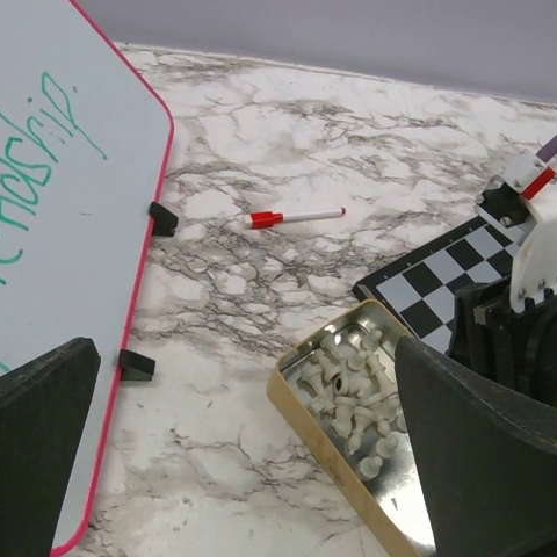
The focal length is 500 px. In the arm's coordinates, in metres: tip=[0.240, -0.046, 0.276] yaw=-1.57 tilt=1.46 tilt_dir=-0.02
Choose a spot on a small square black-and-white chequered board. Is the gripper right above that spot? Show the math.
Small square black-and-white chequered board: pixel (468, 255)
Going straight down, the gripper lands at: (201, 509)
Offset right in the image ≈ 0.256 m
Offset up in the image ≈ 0.242 m
Image right, in the arm's axes = (cos(yaw), sin(yaw)) = (cos(-1.57), sin(-1.57)) = (0.001, -1.000)
Image up, in the arm's axes = (-sin(yaw), cos(yaw)) = (1.000, 0.001)
Move = offset right × image right + offset up × image up = 0.256 × (0.001, -1.000) + 0.242 × (1.000, 0.001) = (0.242, -0.256) m
New position = tip + move = (0.240, -0.046) + (0.242, -0.256) = (0.482, -0.302) m
Distance to move = √(0.242² + (-0.256)²) = 0.352 m
Lined up (within 0.02 m)? 0.352 ≥ 0.02, so no
